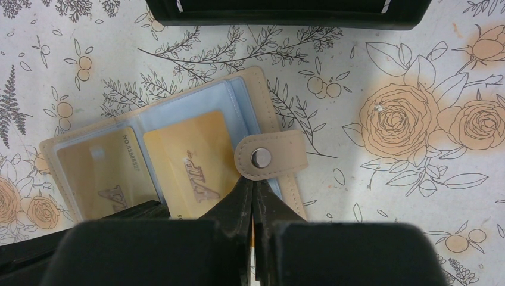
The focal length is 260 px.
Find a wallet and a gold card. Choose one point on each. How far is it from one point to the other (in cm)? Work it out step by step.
Wallet: at (169, 153), depth: about 15.6 cm
Gold card: at (102, 162), depth: about 16.8 cm
Gap across the image: about 4.8 cm
Depth gap = 16.8 - 15.6 = 1.2 cm
Distance = sqrt(gap across the image^2 + depth gap^2) = sqrt(4.8^2 + 1.2^2) = 4.9 cm
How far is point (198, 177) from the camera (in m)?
0.156
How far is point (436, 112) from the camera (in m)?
0.136
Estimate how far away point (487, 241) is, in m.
0.140
